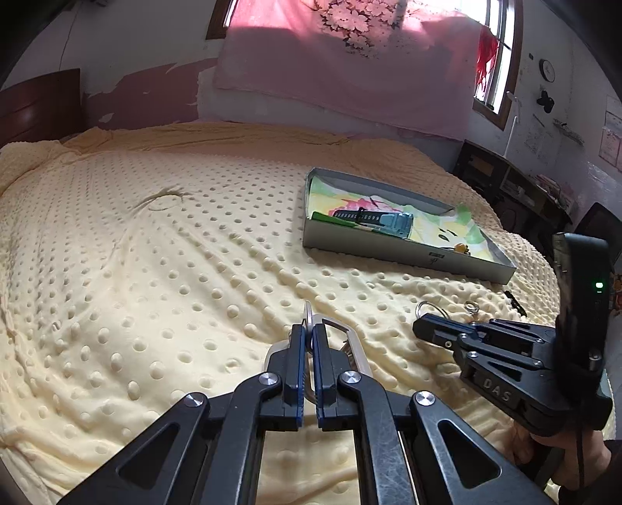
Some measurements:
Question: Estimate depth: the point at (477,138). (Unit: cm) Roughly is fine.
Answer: 98

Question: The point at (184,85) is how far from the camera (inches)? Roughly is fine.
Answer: 31

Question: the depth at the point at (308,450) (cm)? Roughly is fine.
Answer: 10

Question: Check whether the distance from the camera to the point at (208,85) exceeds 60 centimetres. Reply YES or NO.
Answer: YES

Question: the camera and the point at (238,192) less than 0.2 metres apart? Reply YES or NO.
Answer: NO

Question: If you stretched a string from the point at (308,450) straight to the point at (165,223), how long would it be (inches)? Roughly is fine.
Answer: 11

